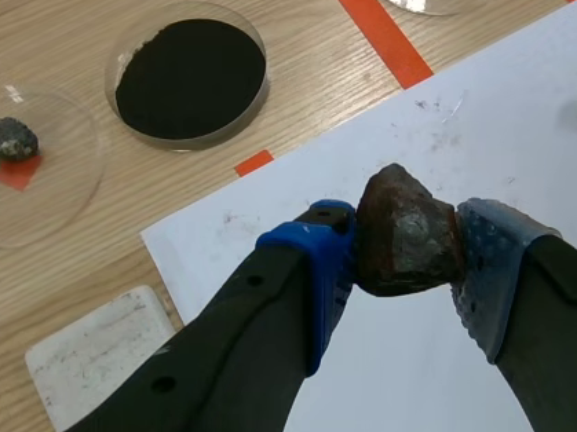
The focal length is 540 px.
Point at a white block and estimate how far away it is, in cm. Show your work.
Location: (101, 352)
Edge pixels: (39, 393), (168, 317)
Apparent size = sqrt((168 - 39)^2 + (393 - 317)^2) = 150 px
Physical size: about 6.2 cm
Distance = focal length * physical size / apparent size = 540 * 6.2 / 150 = 22.3 cm
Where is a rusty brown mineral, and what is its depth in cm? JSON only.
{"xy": [406, 230], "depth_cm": 12.3}
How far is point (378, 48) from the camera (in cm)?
30.8
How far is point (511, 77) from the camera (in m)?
0.302
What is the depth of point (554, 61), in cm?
30.5
